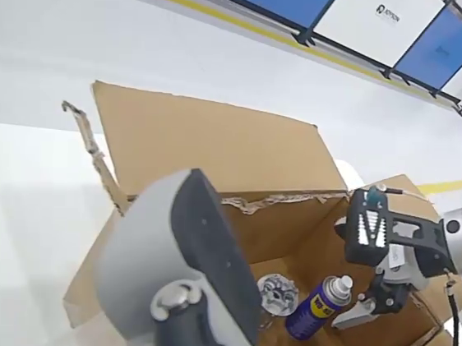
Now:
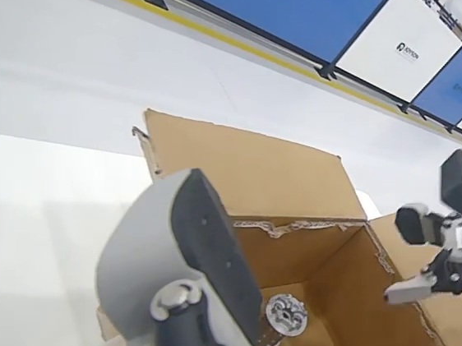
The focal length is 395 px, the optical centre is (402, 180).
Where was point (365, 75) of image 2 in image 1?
[344, 39]
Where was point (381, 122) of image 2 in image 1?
[362, 88]
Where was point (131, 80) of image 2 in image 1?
[97, 53]
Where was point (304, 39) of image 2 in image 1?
[279, 4]
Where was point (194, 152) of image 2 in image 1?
[151, 126]
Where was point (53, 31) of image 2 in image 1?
[8, 5]
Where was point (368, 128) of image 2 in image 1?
[351, 96]
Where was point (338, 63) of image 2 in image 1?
[316, 28]
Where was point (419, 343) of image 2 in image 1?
[410, 318]
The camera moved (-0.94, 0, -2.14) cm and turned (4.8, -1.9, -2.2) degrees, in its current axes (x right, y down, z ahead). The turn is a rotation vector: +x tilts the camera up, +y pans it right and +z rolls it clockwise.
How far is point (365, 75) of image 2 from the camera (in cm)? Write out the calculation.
Match in image 1: (344, 39)
Lens distortion: small
Corrected for the turn = (344, 39) rotated by (-4.8, 1.9, 2.2) degrees = (363, 74)
Disparity in x = 363 - 365 = -2 px, too small to triangulate
Depth by eye ~ 370.7 cm
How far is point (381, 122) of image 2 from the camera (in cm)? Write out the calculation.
Match in image 1: (362, 88)
Lens distortion: small
Corrected for the turn = (362, 88) rotated by (-4.8, 1.9, 2.2) degrees = (379, 121)
Disparity in x = 379 - 381 = -2 px, too small to triangulate
Depth by eye ~ 372.1 cm
